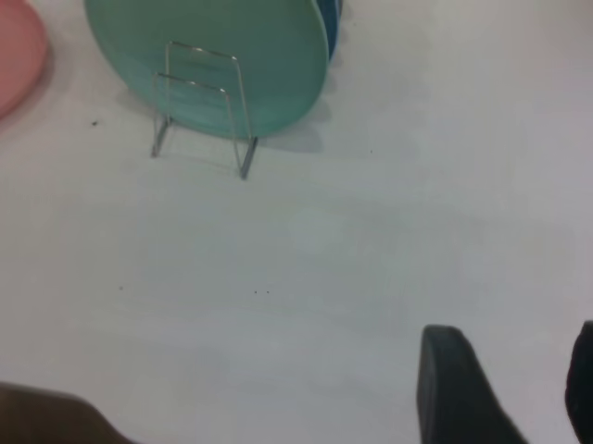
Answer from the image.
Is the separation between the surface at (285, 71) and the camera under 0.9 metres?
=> Yes
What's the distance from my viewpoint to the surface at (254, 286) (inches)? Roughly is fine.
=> Around 18 inches
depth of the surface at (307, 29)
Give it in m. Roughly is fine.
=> Around 0.41 metres
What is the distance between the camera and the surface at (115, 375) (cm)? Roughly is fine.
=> Around 41 centimetres
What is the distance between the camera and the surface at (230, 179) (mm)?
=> Around 505 millimetres
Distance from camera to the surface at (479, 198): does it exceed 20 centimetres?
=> Yes
